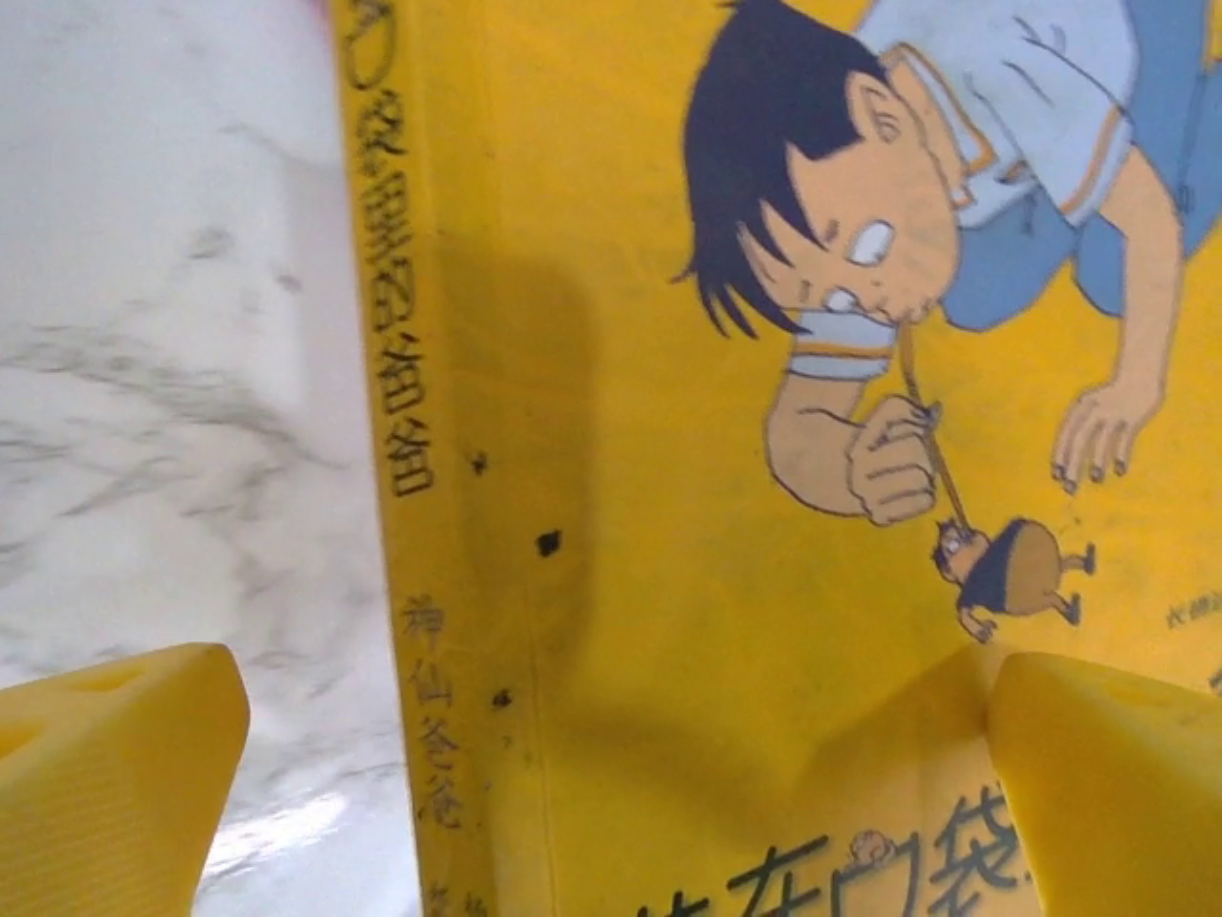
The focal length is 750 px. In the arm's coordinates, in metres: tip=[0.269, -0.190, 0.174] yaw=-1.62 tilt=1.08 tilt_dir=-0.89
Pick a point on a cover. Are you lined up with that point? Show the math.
Cover: at (726, 631)
Where the gripper would land if lowered straight down: (615, 688)
Error right in the image ≈ -0.006 m, ignoring height (the point only appears right of the landing spot because of the viewpoint)
Error up in the image ≈ 0.010 m
Image right, in the arm's axes = (cos(yaw), sin(yaw)) = (cos(-1.62), sin(-1.62)) = (-0.049, -0.999)
Image up, in the arm's axes = (-sin(yaw), cos(yaw)) = (0.999, -0.049)
Move = error right · image right + error up · image up = -0.006 · (-0.049, -0.999) + 0.010 · (0.999, -0.049) = (0.010, 0.006) m
New position = tip + move = (0.269, -0.190) + (0.010, 0.006) = (0.279, -0.184) m
Length of the move = √(0.010² + 0.006²) = 0.012 m
Lined up (within 0.02 m)? 0.012 < 0.02, so yes
